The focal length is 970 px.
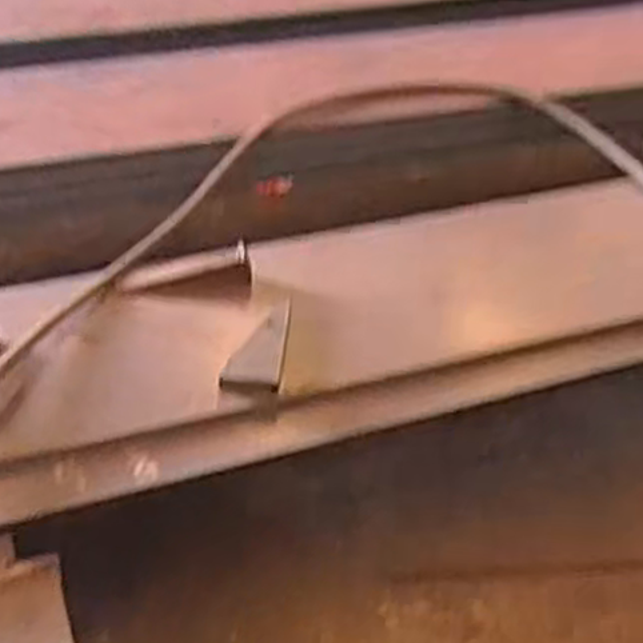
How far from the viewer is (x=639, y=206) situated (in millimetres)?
1645

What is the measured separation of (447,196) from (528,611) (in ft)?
4.598

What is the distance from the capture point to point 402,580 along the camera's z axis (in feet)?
4.964

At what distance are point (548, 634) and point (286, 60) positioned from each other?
60.53 inches

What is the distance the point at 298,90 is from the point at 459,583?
131.1 cm

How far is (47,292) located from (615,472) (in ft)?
3.496

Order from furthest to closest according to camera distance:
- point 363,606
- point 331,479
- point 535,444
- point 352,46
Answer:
point 352,46, point 535,444, point 331,479, point 363,606

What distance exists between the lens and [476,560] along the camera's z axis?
1599mm

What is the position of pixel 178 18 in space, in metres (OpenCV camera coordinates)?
(-0.345, -0.721, 2.396)

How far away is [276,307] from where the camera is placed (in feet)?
4.396

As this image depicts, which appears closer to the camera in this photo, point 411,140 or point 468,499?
point 468,499

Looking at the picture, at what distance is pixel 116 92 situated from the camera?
220.8 cm

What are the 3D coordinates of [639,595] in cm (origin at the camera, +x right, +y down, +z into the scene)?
(51.5, 44.4, 155.7)

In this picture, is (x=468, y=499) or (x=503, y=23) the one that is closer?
(x=468, y=499)

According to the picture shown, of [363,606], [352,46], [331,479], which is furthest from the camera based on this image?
[352,46]

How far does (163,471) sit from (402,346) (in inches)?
16.68

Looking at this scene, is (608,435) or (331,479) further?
(608,435)

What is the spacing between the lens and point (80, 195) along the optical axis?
219.2cm

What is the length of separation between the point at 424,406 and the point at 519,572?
50.4cm

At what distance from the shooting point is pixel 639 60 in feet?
8.351

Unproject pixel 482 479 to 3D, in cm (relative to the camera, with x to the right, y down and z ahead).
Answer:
(28.9, 28.5, 173.6)

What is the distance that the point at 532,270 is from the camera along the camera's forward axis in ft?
4.984

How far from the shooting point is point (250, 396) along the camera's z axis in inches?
47.26
